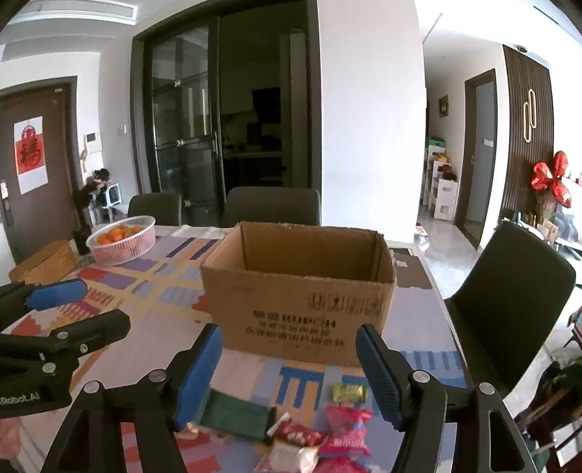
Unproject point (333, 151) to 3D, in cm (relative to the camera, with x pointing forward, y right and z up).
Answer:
(133.5, 24.0, 48.6)

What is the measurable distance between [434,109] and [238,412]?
4.93 metres

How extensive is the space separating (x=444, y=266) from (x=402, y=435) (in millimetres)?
2171

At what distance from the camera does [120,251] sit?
580 mm

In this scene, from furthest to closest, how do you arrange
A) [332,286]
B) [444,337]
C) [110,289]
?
[110,289]
[444,337]
[332,286]

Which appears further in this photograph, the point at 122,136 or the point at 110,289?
the point at 122,136

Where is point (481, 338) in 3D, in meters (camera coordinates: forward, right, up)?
(0.525, 0.578, -0.289)

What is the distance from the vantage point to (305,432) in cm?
20.0

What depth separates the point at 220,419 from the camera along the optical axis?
0.660 feet

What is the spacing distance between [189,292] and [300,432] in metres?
0.37

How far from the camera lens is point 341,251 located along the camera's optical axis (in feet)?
1.25

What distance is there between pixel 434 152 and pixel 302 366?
4.08 m

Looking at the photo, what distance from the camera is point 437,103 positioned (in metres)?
3.31

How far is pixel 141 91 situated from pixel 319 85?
1490mm

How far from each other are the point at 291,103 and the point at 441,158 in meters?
2.83

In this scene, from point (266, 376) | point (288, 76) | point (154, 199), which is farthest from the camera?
point (288, 76)

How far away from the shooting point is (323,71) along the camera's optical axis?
1154 mm

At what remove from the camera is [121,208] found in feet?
5.94

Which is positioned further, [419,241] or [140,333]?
[419,241]

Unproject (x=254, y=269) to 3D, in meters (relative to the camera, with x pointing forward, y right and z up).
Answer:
(0.433, -0.066, -0.058)

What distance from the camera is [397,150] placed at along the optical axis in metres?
1.24

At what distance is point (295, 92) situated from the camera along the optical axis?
4.623ft

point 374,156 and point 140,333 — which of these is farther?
point 374,156
